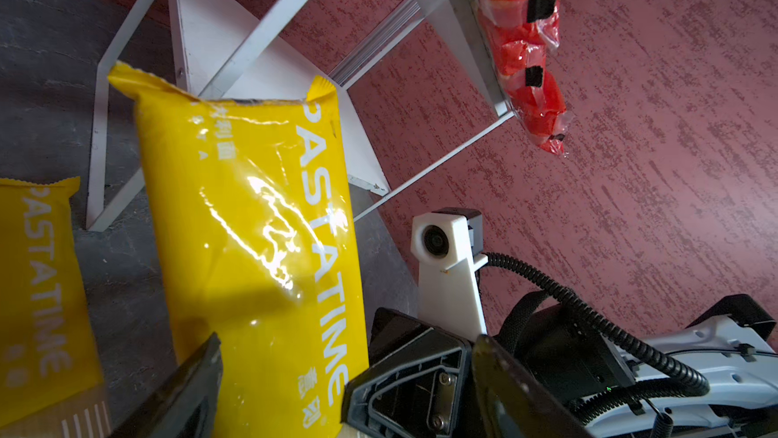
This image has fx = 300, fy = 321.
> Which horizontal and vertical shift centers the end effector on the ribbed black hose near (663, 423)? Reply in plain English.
The offset is 10.3 inches right and 7.5 inches down.
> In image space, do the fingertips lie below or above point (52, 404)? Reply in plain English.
The fingertips appear above point (52, 404) in the picture.
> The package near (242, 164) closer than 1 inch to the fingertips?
no
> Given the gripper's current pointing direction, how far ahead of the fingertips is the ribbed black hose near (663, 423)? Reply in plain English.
About 2.9 inches, forward only.
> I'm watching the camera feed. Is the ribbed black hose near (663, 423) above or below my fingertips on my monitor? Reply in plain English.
The ribbed black hose near (663, 423) appears below the fingertips in the image.
